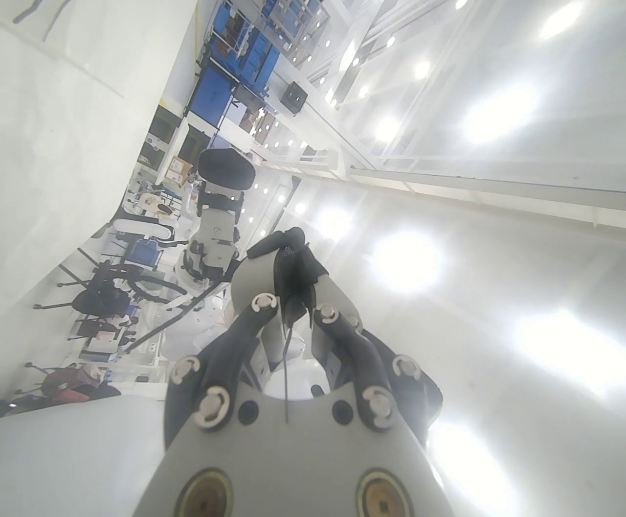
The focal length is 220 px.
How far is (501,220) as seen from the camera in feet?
11.827

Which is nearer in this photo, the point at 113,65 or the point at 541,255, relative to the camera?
the point at 113,65

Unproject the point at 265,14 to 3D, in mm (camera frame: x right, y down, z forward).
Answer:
(-634, -4284, 3861)

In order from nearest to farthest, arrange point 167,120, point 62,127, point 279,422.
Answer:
point 279,422 < point 62,127 < point 167,120

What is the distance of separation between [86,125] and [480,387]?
4523mm

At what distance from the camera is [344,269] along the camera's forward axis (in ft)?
16.455

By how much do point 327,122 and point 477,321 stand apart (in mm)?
5032

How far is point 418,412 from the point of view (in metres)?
0.065

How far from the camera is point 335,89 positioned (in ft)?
17.432

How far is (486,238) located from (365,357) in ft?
15.465

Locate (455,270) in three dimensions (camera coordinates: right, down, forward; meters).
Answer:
(2.646, 0.243, 3.750)

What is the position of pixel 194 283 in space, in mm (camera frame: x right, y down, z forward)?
(-143, 35, 292)

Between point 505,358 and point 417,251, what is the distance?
2.000 metres

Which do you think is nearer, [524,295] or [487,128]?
[524,295]

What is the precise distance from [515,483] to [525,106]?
5051 millimetres

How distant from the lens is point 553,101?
2997 mm

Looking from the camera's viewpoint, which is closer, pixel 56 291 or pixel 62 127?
pixel 62 127

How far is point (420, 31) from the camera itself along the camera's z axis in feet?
14.466

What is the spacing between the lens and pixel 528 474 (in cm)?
261.8

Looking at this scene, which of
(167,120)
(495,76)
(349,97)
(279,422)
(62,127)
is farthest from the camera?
(349,97)

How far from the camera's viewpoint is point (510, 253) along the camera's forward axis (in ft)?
11.097

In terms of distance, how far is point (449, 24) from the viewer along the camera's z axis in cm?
402.1

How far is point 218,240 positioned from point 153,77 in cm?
42.4
